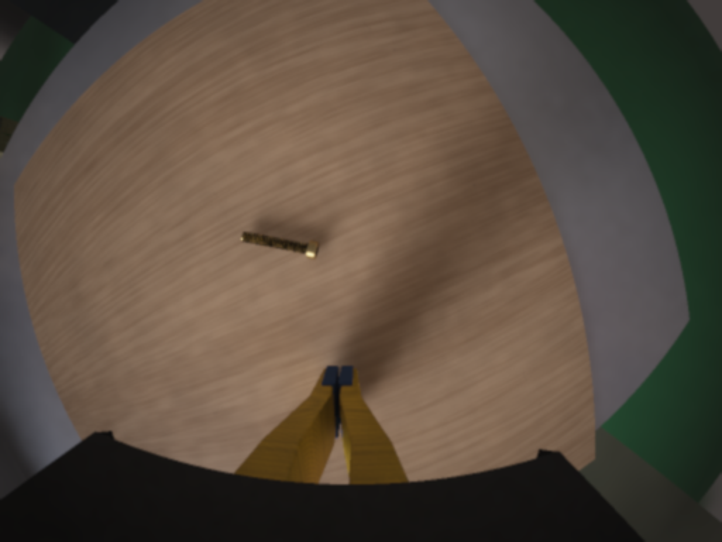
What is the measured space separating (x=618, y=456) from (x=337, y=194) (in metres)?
0.563

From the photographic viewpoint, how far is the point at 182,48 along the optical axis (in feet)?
0.386

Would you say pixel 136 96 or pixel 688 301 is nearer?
pixel 136 96

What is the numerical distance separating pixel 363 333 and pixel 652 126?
157.0 centimetres

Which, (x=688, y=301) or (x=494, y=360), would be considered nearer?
(x=494, y=360)

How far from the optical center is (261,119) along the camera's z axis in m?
0.120

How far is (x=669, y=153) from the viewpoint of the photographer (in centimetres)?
71.4

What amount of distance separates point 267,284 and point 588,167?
6.98 inches

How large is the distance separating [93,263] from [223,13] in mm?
173

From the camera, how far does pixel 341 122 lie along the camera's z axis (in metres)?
0.119

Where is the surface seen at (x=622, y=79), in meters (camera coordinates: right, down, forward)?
(1.144, -0.835, 0.705)

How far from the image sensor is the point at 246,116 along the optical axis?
0.393 feet

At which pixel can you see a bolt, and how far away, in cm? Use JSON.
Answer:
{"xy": [282, 243], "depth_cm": 11.7}

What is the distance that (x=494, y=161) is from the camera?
0.119 meters

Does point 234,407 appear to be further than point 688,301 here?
No

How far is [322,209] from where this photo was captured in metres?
0.121

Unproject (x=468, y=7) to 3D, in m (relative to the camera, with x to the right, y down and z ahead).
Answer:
(0.064, -0.156, 0.115)

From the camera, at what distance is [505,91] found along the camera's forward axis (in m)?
0.118
